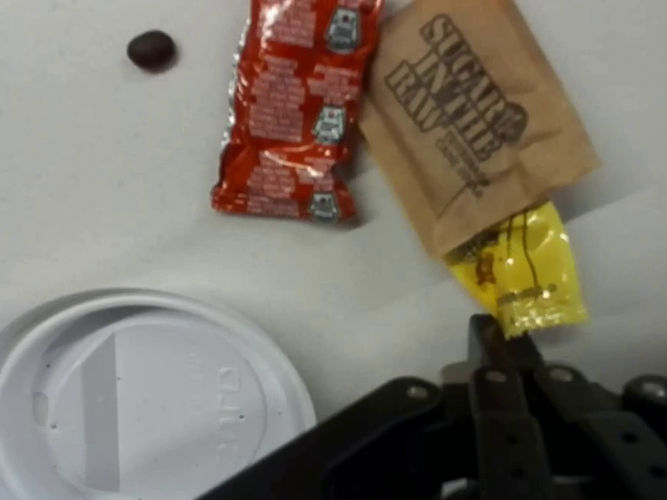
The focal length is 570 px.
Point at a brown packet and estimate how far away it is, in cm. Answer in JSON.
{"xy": [470, 125], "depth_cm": 14.3}
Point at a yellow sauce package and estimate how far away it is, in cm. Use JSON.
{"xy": [511, 264], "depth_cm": 15.1}
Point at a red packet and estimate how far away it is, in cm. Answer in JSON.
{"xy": [312, 37], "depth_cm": 13.9}
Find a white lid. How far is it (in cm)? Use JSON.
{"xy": [134, 391], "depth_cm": 16.7}
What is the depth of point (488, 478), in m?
0.09
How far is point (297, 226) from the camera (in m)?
0.16
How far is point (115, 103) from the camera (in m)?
0.15
